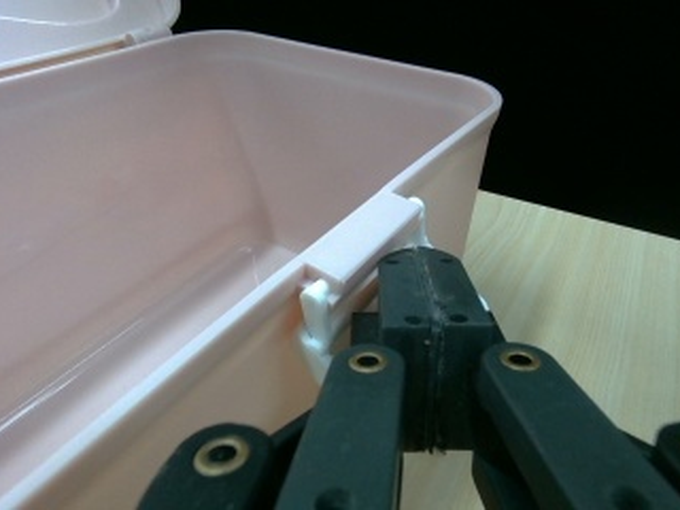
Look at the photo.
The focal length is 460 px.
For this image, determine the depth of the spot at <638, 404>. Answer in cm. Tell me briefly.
20.0 centimeters.
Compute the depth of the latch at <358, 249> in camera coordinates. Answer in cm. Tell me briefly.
9.4 centimeters.
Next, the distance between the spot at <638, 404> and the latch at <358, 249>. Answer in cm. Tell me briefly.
I get 18.5 centimeters.
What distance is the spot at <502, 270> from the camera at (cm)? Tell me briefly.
Depth: 27.9 centimeters.
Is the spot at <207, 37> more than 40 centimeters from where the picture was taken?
no
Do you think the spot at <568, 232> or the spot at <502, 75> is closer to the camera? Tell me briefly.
The spot at <568, 232> is the nearer one.
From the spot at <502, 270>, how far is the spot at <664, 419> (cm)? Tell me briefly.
I'd say 11.5 centimeters.
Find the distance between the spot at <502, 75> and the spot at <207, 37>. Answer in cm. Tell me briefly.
The distance is about 54.9 centimeters.
